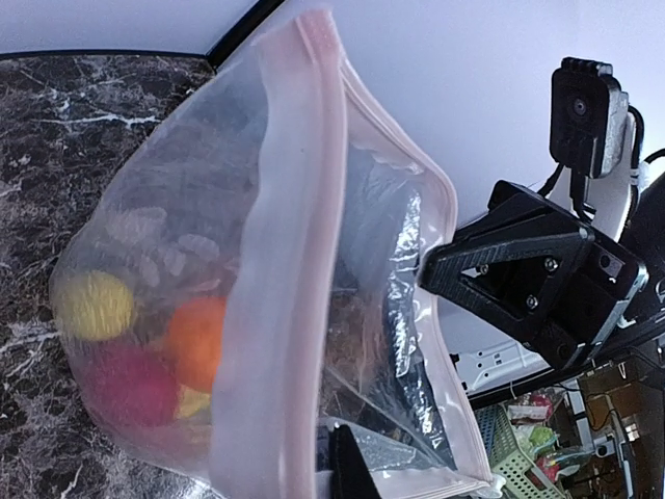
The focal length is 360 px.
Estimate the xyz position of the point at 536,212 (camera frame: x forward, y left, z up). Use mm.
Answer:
(150, -102, 18)

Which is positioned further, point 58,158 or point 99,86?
point 99,86

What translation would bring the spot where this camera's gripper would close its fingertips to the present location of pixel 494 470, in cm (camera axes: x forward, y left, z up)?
(49.1, -35.0, -39.9)

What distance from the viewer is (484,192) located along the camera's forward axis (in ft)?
2.027

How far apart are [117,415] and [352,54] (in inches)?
26.71

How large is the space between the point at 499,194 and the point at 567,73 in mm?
81

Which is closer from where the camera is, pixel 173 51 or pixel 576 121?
pixel 576 121

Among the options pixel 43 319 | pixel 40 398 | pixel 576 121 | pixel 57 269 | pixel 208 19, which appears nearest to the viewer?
pixel 576 121

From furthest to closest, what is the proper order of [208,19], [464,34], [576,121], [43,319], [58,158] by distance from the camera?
[208,19] > [464,34] > [58,158] > [43,319] > [576,121]

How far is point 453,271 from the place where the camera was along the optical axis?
138 millimetres

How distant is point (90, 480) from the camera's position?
213 mm

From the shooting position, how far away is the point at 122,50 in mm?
488

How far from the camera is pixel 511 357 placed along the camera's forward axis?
46.7 centimetres

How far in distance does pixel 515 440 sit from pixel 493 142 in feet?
1.965

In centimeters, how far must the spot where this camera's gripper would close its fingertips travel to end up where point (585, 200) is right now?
16.5

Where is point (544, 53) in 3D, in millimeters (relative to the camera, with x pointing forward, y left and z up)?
(478, -391, 349)

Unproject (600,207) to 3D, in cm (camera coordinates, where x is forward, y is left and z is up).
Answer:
(14.5, -14.3, 2.2)

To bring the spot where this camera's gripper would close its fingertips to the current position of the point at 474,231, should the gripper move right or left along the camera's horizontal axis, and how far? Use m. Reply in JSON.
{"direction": "right", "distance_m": 0.062}

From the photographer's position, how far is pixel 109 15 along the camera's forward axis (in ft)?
1.291

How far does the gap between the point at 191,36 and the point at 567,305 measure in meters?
0.746

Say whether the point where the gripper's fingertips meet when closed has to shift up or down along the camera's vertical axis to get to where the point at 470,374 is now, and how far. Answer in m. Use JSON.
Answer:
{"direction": "down", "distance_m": 0.136}

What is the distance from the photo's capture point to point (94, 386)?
0.767ft

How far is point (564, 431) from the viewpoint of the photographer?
631 millimetres

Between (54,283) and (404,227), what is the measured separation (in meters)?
0.308

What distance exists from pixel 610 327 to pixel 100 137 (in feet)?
1.711

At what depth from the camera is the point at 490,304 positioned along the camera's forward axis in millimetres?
150
